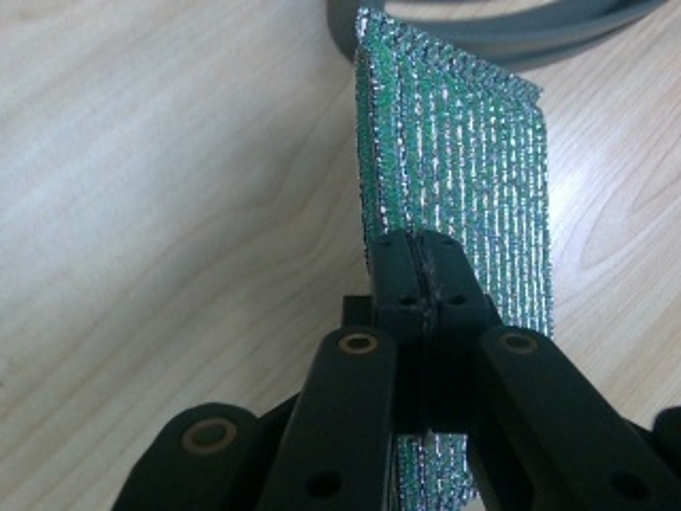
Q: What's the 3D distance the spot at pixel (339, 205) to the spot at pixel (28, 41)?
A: 13.0 centimeters
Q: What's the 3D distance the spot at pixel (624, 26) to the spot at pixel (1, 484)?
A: 32.3 centimeters
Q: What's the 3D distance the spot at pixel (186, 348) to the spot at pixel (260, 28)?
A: 13.1 centimeters
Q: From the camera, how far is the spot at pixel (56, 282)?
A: 17.8 centimeters
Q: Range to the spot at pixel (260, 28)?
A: 18.9 centimeters
